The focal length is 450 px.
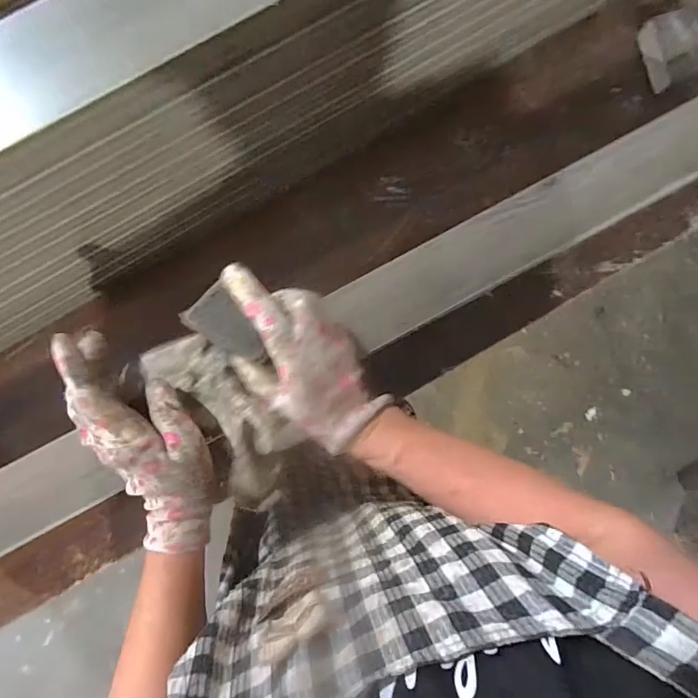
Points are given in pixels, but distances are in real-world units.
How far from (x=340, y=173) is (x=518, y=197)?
0.179 metres

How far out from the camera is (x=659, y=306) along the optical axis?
53.17 inches

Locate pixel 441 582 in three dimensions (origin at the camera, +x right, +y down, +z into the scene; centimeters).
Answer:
(5.4, 13.6, 24.3)

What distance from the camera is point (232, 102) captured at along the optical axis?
355 mm

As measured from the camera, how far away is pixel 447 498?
35.0 centimetres

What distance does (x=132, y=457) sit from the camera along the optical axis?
1.025 feet

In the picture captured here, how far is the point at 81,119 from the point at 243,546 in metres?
0.460

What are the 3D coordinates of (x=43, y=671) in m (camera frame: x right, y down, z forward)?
(-0.842, 0.893, 1.130)

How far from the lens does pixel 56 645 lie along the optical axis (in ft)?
3.770

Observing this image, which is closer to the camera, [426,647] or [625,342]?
[426,647]

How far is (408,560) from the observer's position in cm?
27.5

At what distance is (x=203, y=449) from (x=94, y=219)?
20.1 centimetres

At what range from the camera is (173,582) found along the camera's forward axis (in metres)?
0.323

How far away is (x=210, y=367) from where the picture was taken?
0.365 m

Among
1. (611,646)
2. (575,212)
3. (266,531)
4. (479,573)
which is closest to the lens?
(611,646)

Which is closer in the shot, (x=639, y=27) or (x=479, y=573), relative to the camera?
(x=479, y=573)

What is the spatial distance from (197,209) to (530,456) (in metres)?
1.210

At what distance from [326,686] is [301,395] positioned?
0.189 metres

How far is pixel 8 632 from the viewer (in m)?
1.110

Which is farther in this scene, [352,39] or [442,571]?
[352,39]

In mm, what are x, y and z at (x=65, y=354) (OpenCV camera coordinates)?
(-189, 7, 304)

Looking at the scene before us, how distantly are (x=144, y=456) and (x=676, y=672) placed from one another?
31.9cm

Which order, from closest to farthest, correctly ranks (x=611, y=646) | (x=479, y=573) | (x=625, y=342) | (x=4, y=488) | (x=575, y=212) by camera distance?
1. (x=611, y=646)
2. (x=479, y=573)
3. (x=4, y=488)
4. (x=575, y=212)
5. (x=625, y=342)
